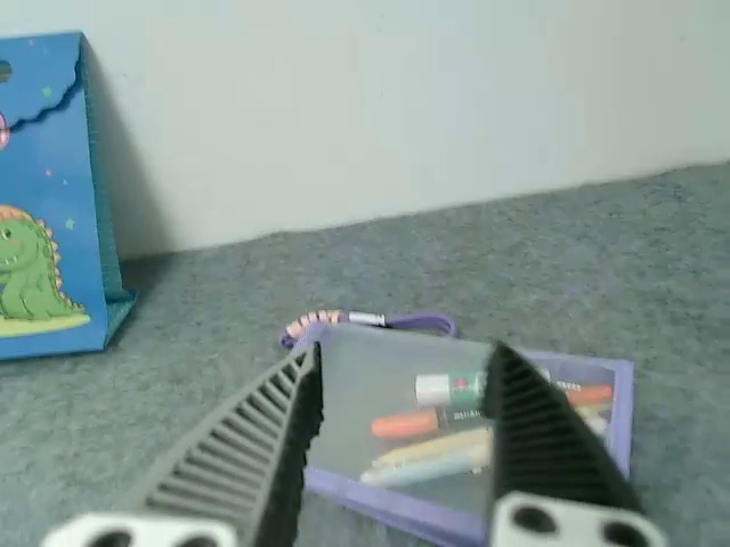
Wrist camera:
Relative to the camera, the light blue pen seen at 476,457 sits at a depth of 298 mm.
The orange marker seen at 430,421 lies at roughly 323 mm from the camera.
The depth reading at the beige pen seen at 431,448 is 308 mm.
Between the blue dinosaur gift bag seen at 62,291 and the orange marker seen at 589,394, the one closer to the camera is the orange marker.
